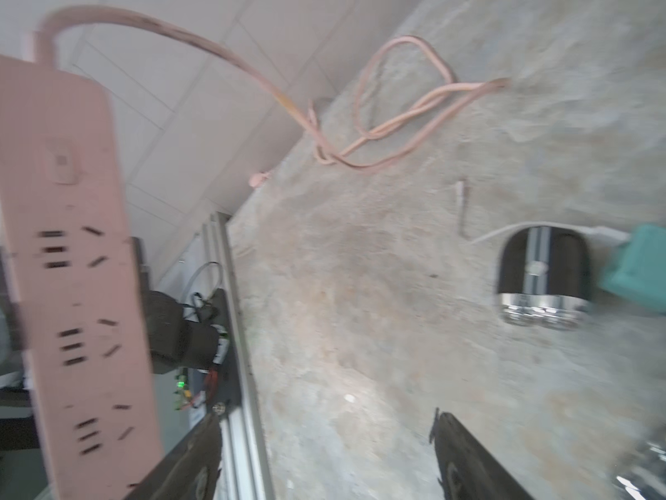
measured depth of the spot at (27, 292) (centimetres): 13
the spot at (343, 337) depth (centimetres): 32
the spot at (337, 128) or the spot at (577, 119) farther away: spot at (337, 128)
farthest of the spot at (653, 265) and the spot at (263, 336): spot at (263, 336)
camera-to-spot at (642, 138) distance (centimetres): 23
